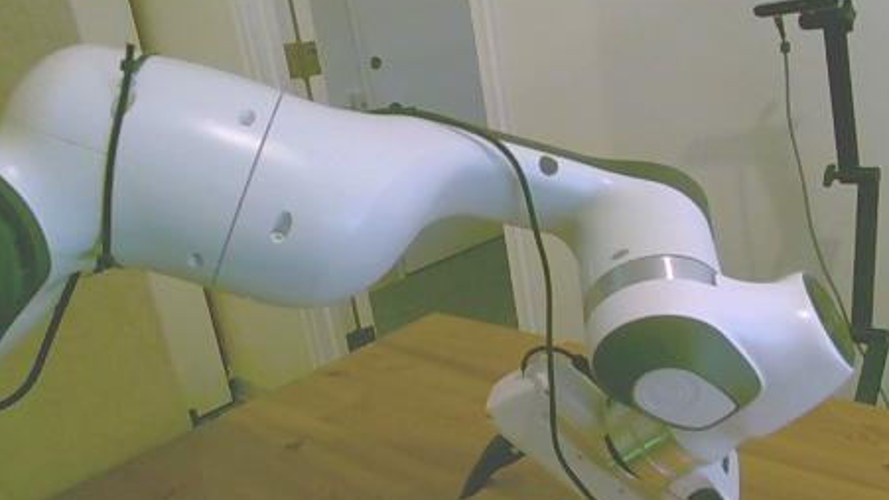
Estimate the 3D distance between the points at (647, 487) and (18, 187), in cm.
45.8
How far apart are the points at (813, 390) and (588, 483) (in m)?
0.203
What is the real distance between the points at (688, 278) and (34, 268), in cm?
33.2
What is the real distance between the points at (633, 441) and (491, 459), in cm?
14.1
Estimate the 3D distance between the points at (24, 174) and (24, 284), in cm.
5.0
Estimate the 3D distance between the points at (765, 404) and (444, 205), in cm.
24.1
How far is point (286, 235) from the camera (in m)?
0.372
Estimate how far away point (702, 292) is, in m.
0.467
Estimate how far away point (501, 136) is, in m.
0.508
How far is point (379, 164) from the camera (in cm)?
40.1
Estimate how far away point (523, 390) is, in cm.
57.8
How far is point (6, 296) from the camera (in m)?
0.314
